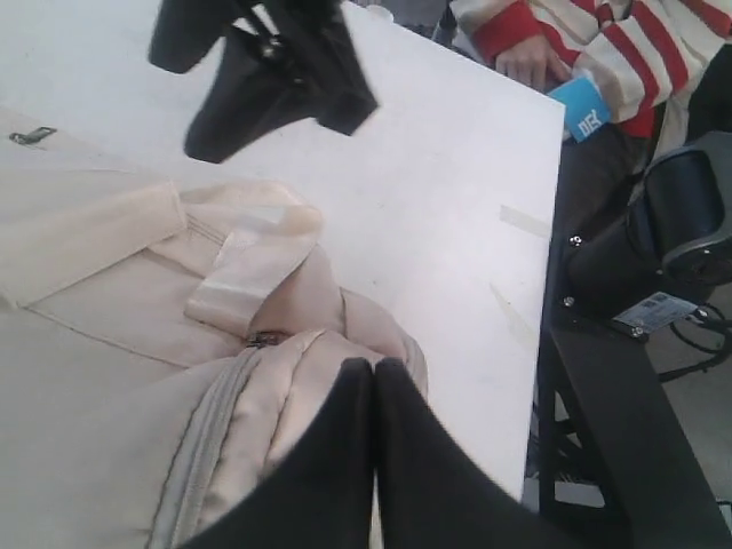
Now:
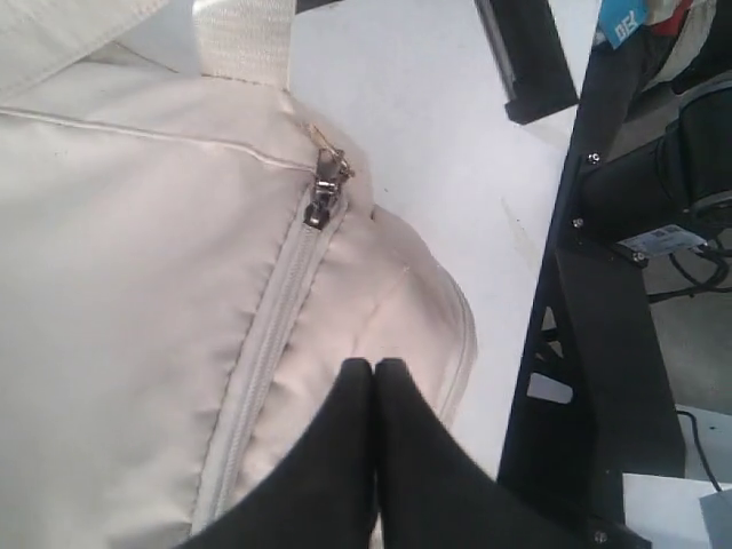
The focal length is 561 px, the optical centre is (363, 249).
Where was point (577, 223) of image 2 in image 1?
[567, 302]
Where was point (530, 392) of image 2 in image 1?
[558, 497]
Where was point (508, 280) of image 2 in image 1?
[504, 362]
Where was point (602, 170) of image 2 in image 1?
[583, 250]
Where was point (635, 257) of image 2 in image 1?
[634, 333]
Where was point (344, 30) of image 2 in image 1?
[328, 148]
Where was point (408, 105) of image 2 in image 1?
[391, 206]
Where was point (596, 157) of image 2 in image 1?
[578, 239]
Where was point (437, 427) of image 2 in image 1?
on the gripper
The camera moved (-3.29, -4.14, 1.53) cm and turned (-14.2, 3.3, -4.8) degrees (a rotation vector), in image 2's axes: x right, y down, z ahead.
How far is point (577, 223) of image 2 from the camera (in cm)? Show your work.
Match in image 1: (567, 302)
Lens distortion: small
Without the rotation = (567, 302) rotated by (14.2, -3.3, 4.8) degrees = (532, 178)
Disparity in x = 532 - 577 = -45 px
Pixels from centre = 532 - 363 = 169 px
Depth = (focal length * move right - pixels from centre * move ahead) / disparity = (561 * (-3.29) - 169 * 1.53) / (-45) = (-1845.69 - 258.57) / (-45) = -2104.26 / (-45) = 46.8 cm
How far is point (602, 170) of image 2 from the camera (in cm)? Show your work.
Match in image 1: (583, 250)
Lens distortion: small
Without the rotation = (583, 250) rotated by (14.2, -3.3, 4.8) degrees = (557, 127)
Disparity in x = 557 - 602 = -45 px
Pixels from centre = 557 - 363 = 194 px
Depth = (focal length * move right - pixels from centre * move ahead) / disparity = (561 * (-3.29) - 194 * 1.53) / (-45) = (-1845.69 - 296.82) / (-45) = -2142.51 / (-45) = 47.6 cm
